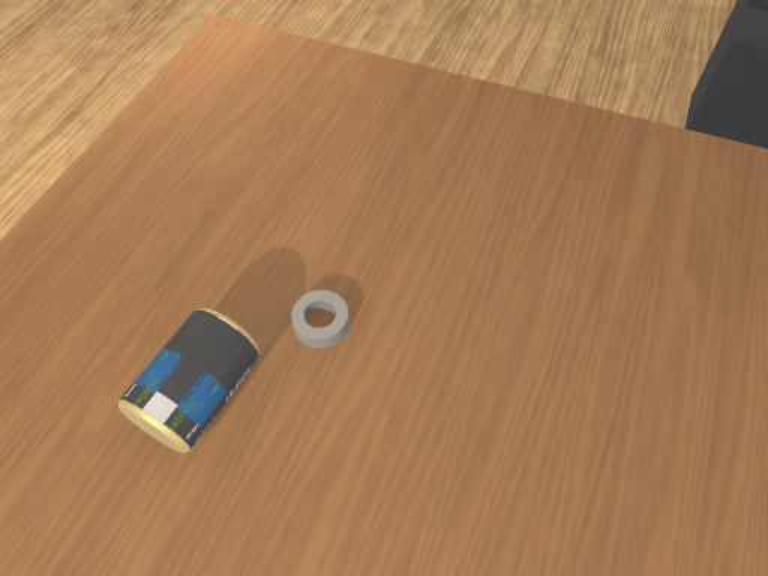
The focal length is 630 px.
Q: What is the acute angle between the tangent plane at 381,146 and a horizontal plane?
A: 0°.
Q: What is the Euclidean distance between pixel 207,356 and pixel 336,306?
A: 140 mm.
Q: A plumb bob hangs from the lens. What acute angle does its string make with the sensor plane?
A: 56°.
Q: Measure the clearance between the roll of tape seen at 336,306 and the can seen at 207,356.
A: 43 mm.
